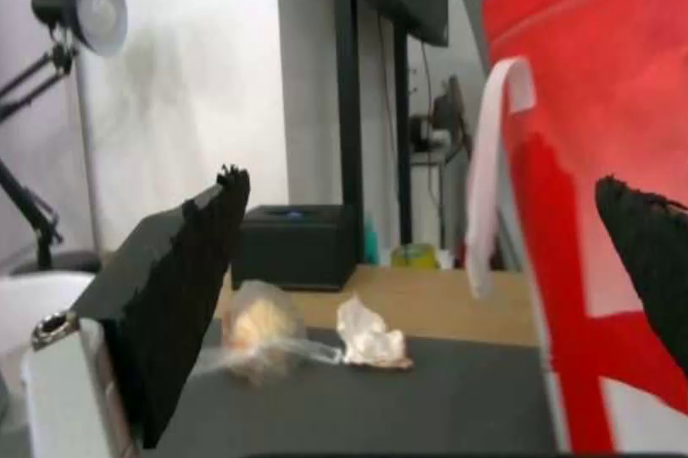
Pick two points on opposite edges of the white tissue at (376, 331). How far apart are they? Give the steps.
True span ≈ 7.8 cm
Opposite edges: (338, 331), (401, 331)
Span in pixels = 401 - 338 = 63 px
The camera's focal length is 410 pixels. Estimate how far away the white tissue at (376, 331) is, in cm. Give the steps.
Distance from the camera = focal length × true span / span in pixels = 410 × 7.8 / 63 = 50.8 cm
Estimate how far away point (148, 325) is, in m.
0.078
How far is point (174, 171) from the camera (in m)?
0.937
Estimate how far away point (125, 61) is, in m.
0.946
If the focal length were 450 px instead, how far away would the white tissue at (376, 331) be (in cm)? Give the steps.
Distance from the camera = focal length × true span / span in pixels = 450 × 7.8 / 63 = 55.7 cm
